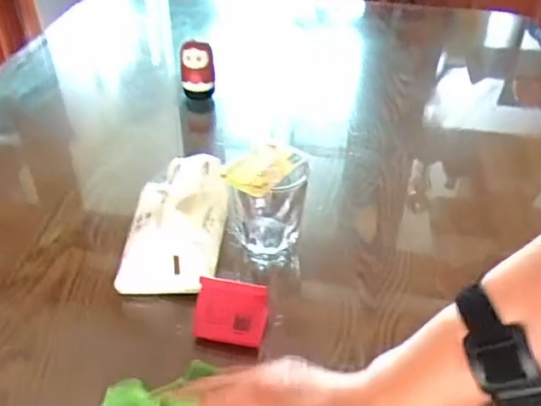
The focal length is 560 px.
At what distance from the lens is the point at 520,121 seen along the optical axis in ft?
7.29

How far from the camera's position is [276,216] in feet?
1.92

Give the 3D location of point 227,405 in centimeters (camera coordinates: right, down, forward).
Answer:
(-2.9, 13.8, 38.3)

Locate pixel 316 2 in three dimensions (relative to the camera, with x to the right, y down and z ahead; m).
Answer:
(0.101, -0.444, 1.240)

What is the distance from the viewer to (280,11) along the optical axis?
4.193 feet

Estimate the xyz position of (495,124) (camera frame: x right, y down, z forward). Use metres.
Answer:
(0.898, -0.312, 2.244)

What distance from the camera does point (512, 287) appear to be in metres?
0.32

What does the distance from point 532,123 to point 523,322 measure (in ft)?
7.02

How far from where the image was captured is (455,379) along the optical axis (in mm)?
333

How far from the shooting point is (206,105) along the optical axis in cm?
83.1

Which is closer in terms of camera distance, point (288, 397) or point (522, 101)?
point (288, 397)

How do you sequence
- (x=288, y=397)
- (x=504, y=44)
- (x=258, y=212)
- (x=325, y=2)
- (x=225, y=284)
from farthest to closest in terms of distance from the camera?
(x=504, y=44)
(x=325, y=2)
(x=258, y=212)
(x=225, y=284)
(x=288, y=397)

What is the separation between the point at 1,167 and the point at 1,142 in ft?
0.42

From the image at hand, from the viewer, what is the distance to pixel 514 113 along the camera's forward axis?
2.17 m

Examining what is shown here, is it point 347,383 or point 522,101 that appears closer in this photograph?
point 347,383

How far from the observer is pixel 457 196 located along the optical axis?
2336mm

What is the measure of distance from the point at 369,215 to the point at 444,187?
5.827 feet

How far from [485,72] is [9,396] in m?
1.90

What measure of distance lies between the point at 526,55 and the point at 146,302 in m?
1.83

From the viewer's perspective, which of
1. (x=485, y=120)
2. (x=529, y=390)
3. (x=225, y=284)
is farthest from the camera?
(x=485, y=120)

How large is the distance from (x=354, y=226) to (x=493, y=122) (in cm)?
182.0

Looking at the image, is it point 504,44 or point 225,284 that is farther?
point 504,44

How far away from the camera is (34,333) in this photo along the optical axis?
0.49m
